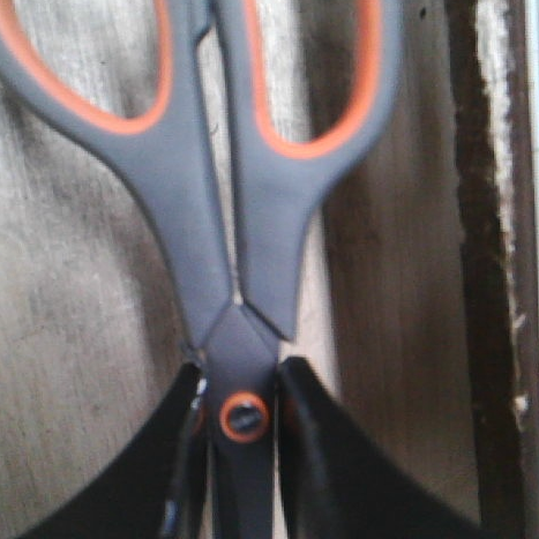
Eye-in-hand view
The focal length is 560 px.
> Determine whether the scissors is within 0.9 inches of the end-effector fingertips. Reply YES or NO.
YES.
